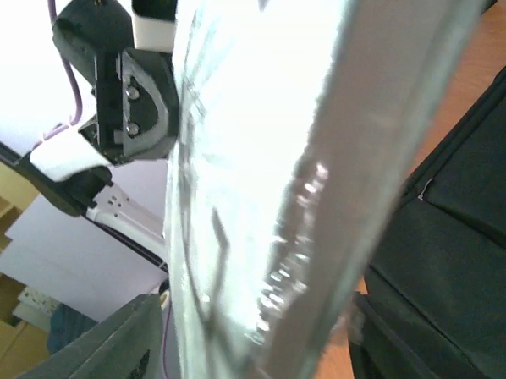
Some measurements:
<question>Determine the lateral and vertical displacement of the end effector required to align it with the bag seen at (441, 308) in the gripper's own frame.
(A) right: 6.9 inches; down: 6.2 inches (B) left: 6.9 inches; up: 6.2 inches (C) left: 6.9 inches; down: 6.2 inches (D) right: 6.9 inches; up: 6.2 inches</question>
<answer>(A)</answer>
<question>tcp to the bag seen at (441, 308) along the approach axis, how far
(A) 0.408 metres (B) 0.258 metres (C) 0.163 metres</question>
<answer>(C)</answer>
